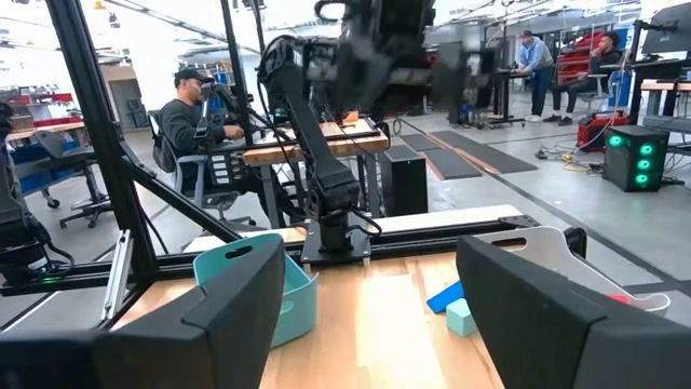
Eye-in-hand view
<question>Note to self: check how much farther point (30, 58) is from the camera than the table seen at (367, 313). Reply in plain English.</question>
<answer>142.0 inches, approximately.</answer>
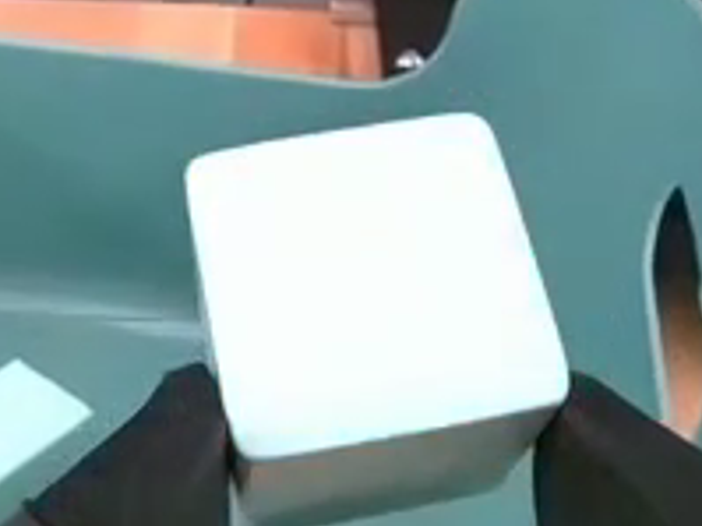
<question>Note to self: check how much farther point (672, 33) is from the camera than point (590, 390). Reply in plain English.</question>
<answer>4.6 inches, approximately.</answer>
